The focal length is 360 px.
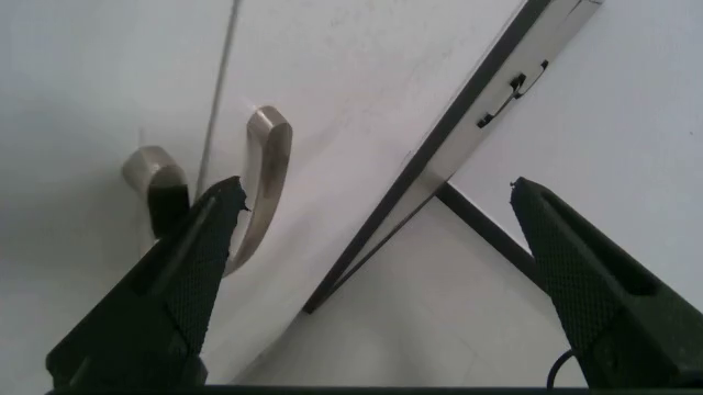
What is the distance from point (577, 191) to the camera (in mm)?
934

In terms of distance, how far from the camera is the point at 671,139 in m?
0.785

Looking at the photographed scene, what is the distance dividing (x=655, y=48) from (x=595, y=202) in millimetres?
373

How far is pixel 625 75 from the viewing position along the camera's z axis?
0.779 meters

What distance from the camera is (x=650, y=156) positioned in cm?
81.7

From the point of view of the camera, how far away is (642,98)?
0.781m

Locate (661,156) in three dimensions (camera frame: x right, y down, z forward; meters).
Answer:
(0.730, -0.104, 0.807)

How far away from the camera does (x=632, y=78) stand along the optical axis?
2.547 feet

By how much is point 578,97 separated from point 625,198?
0.287 m

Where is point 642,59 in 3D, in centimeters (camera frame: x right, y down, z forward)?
(64.1, -30.6, 75.6)

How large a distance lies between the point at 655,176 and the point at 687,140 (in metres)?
0.096

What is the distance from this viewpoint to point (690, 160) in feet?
2.579

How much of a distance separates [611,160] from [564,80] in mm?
231

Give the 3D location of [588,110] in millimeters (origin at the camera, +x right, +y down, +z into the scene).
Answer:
(582, -219, 844)

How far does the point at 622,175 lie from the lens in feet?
2.832

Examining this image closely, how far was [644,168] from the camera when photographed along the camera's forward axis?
0.835m
